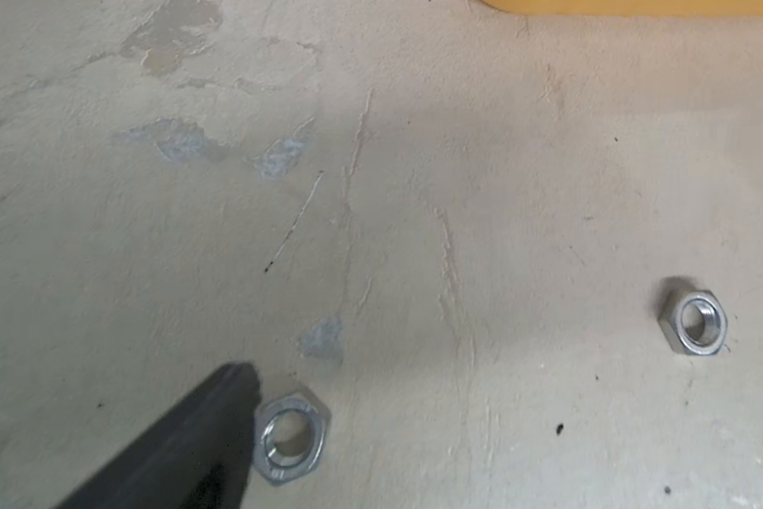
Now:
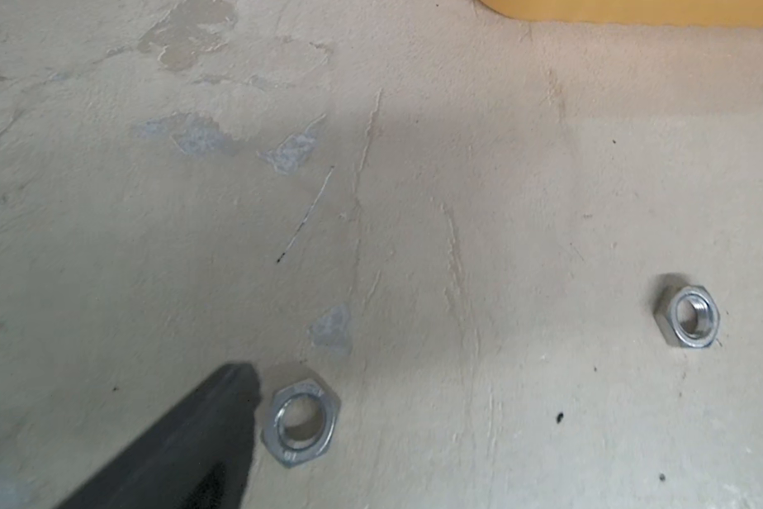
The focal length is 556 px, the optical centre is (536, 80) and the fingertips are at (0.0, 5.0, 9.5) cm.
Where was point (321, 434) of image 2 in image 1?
[310, 450]
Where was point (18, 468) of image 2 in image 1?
[2, 487]
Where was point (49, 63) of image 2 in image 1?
[30, 70]
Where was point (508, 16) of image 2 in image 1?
[503, 11]
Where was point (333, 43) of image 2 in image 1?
[321, 43]
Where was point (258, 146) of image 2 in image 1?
[245, 152]
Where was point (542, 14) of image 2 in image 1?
[539, 7]
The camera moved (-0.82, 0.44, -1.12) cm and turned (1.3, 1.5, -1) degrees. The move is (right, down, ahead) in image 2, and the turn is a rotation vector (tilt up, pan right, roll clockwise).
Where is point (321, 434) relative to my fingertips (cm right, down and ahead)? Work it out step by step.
Same point in image 1: (310, 450)
Lens distortion: small
With the camera's turn undone = (310, 450) rotated by (-1.3, -1.5, 1) degrees = (282, 469)
Shift in x = 282 - 321 = -39 px
Pixels from centre = 282 - 536 = -254 px
Depth = (focal length * move right - pixels from centre * move ahead) / shift = (556 * (-0.82) - (-254) * (-1.12)) / (-39) = (-455.92 - 284.48) / (-39) = -740.4 / (-39) = 19.0 cm
Right of the camera ~ -7.3 cm
Down from the camera ~ 11.4 cm
From the fingertips = (right, down, depth) - fingertips = (-7.3, 11.4, 19.0) - (0.0, 5.0, 9.5) = (-7.3, 6.4, 9.5) cm
Between the fingers? no
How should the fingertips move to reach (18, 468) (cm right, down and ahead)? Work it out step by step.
Same point in image 1: (2, 487)
Lens distortion: small
With the camera's turn undone = (2, 487) rotated by (-1.3, -1.5, 1) degrees = (-44, 508)
Shift in x = -44 - 18 = -62 px
Pixels from centre = -44 - 536 = -580 px
Depth = (focal length * move right - pixels from centre * move ahead) / shift = (556 * (-0.82) - (-580) * (-1.12)) / (-62) = (-455.92 - 649.6) / (-62) = -1105.52 / (-62) = 17.8 cm
Right of the camera ~ -16.6 cm
Down from the camera ~ 11.7 cm
From the fingertips = (right, down, depth) - fingertips = (-16.6, 11.7, 17.8) - (0.0, 5.0, 9.5) = (-16.6, 6.7, 8.3) cm
Between the fingers? no
